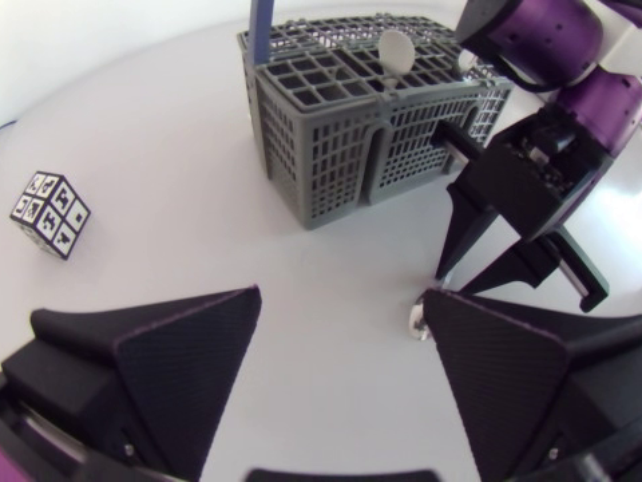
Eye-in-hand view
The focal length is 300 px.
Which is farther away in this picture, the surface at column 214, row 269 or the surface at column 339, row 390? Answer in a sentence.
It's the surface at column 214, row 269.
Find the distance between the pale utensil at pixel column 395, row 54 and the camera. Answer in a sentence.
Its depth is about 171 mm.
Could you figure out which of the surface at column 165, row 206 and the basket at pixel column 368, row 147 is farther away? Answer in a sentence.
The more distant is the surface at column 165, row 206.
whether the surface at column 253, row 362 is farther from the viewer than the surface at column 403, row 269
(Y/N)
N
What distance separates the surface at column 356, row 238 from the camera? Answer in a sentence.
Its depth is about 251 mm.
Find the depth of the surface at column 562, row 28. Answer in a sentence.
The depth is 75 mm.
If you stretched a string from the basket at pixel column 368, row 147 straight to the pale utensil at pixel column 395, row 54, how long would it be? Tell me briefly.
~69 mm
